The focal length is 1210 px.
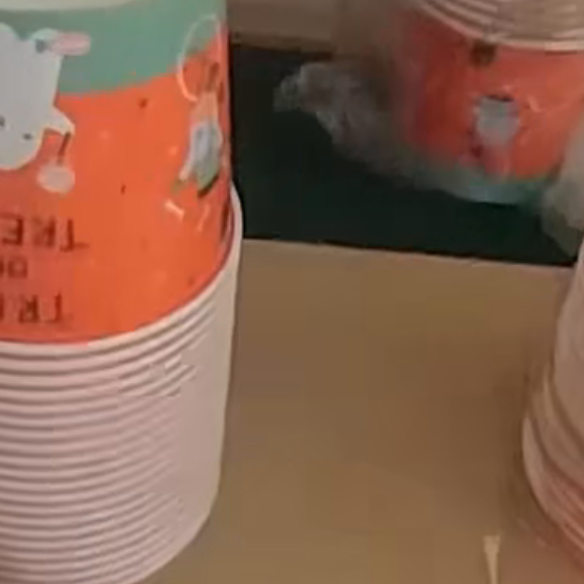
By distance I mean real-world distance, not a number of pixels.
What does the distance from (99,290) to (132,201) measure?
0.126ft

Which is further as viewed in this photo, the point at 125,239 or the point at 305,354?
the point at 305,354

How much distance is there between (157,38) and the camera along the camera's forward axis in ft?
1.304

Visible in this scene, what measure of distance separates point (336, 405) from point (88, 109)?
1.053 feet

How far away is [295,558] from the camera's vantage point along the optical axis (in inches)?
26.42

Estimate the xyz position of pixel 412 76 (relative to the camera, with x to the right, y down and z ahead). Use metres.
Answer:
(0.077, -0.139, 0.775)

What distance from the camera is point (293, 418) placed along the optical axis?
26.27 inches

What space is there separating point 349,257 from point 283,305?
46 mm

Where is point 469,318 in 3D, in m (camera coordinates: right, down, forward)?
(0.101, 0.015, 0.690)

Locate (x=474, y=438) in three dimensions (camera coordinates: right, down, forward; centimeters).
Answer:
(10.5, 8.4, 70.0)

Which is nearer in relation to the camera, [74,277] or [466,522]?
[74,277]

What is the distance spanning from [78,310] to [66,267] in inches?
0.77

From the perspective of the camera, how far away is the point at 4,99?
1.259 feet

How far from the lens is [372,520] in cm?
68.6

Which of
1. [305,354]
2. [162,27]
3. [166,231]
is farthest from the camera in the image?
[305,354]

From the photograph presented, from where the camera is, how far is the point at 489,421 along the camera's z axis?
700 millimetres

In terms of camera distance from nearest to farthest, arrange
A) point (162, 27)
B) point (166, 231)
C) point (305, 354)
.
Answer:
1. point (162, 27)
2. point (166, 231)
3. point (305, 354)

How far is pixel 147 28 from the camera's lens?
395mm

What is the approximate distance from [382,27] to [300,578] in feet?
1.143

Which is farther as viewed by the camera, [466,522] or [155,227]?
[466,522]

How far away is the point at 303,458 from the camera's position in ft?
2.203

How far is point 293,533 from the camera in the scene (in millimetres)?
668

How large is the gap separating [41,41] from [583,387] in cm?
31.4
